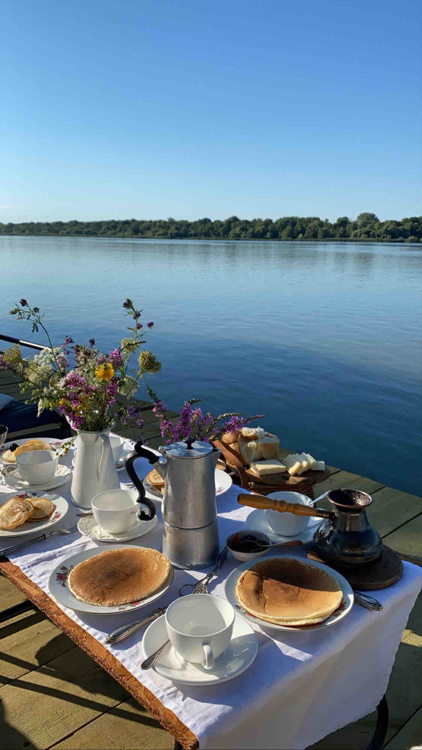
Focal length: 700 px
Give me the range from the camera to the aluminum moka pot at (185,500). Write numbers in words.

one hundred fifteen centimetres

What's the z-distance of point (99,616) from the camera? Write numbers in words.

one hundred seven centimetres

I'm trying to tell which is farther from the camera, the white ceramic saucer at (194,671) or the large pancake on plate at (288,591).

the large pancake on plate

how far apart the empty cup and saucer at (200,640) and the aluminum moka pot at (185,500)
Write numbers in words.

twenty-eight centimetres

